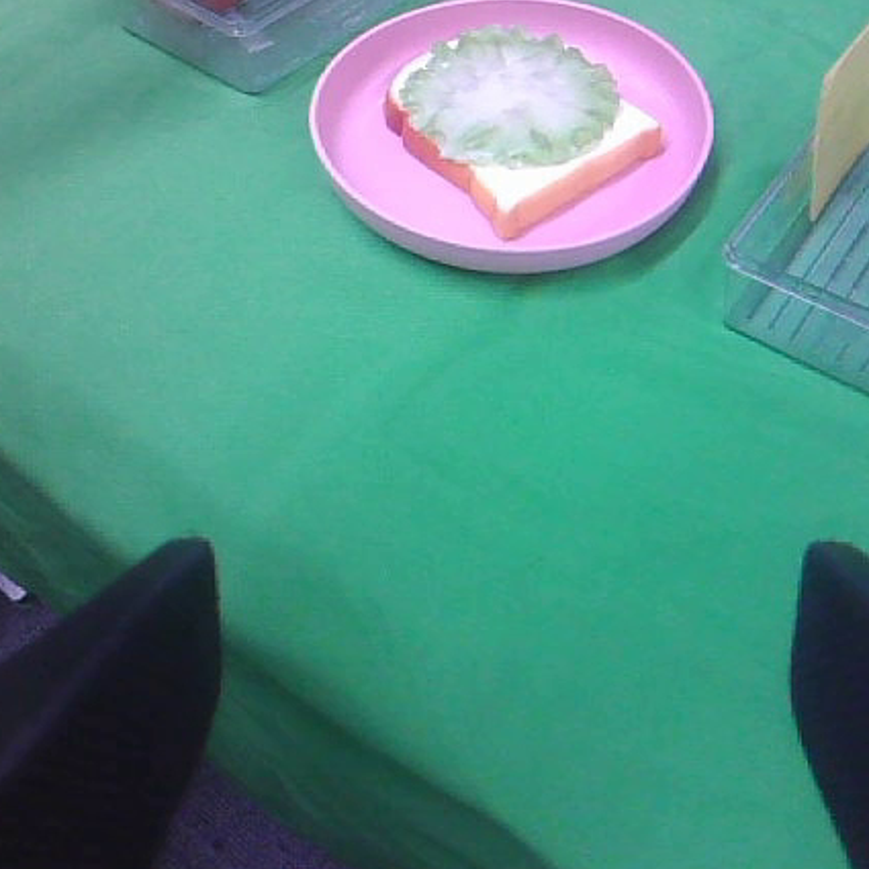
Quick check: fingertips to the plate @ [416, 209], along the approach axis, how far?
394 mm

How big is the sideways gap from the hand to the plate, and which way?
38 mm left

